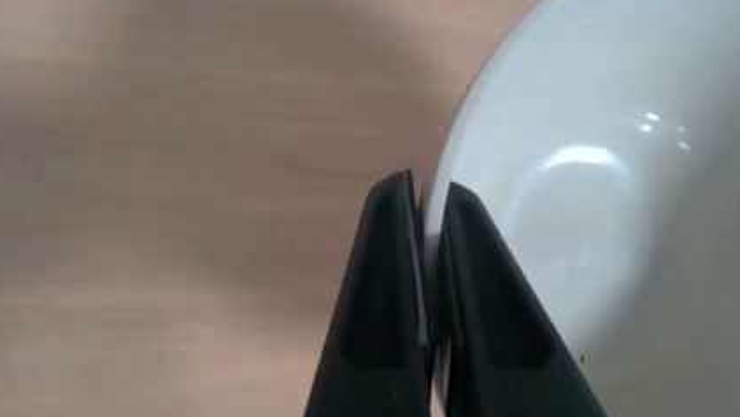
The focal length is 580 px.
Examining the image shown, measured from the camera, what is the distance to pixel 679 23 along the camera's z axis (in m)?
0.142

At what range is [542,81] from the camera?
0.147 meters

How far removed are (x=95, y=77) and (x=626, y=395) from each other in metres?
0.197

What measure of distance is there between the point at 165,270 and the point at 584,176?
13.5cm

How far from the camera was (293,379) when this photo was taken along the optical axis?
0.642ft

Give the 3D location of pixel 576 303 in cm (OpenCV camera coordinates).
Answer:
(6.4, 3.0, 17.4)

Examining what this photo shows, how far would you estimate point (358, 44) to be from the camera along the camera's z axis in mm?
236

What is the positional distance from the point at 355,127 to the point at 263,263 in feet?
0.215

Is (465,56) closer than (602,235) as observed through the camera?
No

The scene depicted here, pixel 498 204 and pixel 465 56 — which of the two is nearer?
pixel 498 204

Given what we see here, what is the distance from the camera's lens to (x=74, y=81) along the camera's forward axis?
191mm

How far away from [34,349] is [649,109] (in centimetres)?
19.3

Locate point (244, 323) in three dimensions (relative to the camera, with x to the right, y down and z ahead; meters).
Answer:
(-0.042, 0.038, 0.191)

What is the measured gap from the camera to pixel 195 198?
195 mm

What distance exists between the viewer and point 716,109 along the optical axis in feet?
0.533

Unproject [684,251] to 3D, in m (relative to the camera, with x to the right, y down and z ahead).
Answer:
(0.099, 0.013, 0.176)

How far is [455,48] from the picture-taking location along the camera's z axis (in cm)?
25.4

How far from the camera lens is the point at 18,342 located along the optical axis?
165 millimetres

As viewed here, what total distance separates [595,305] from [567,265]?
1.7cm

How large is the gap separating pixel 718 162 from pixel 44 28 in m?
0.219
